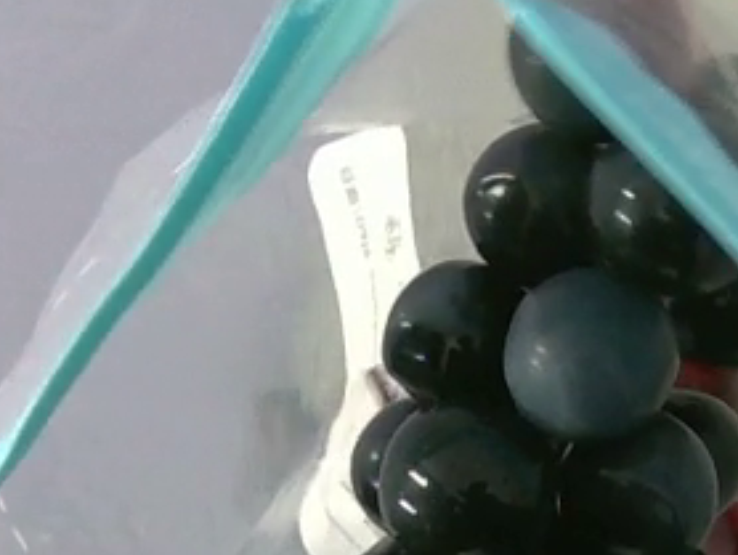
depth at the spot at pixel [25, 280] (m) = 0.627
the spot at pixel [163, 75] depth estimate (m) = 0.616
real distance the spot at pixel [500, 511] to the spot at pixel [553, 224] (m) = 0.034
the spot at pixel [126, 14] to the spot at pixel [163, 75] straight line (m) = 0.036
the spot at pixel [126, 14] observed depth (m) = 0.599
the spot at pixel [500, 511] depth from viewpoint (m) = 0.115
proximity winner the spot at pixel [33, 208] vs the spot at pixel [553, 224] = spot at pixel [553, 224]
